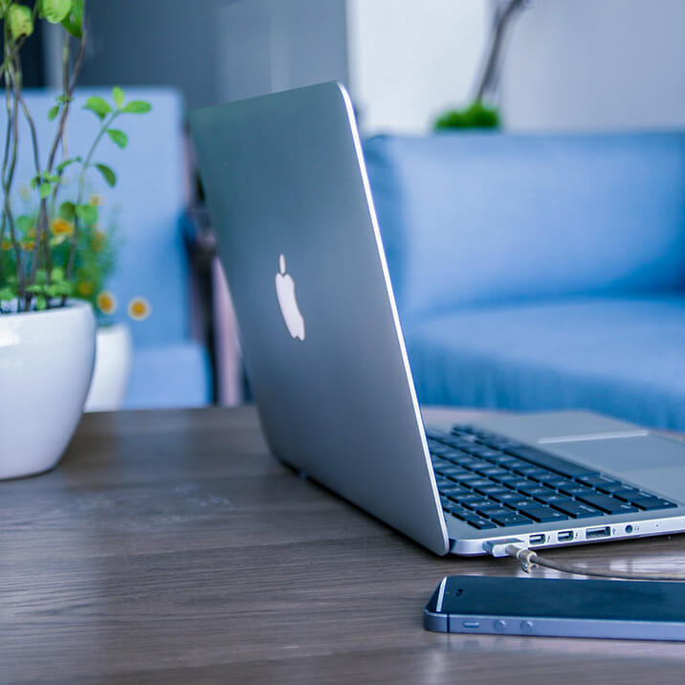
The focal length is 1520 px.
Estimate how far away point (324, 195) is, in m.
0.690
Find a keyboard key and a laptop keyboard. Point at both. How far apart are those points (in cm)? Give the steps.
Keyboard key: at (550, 462), depth ≈ 79.6 cm
Laptop keyboard: at (521, 483), depth ≈ 75.3 cm
Difference across the image ≈ 2.1 cm
Depth difference = 79.6 - 75.3 = 4.3 cm
Straight-line distance = sqrt(difference across the image^2 + depth difference^2) = sqrt(2.1^2 + 4.3^2) = 4.8 cm
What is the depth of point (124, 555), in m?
0.708
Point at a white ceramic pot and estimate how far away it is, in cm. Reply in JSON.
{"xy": [111, 368], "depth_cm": 176.9}
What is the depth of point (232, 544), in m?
0.718
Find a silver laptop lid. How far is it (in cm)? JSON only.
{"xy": [317, 301], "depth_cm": 73.3}
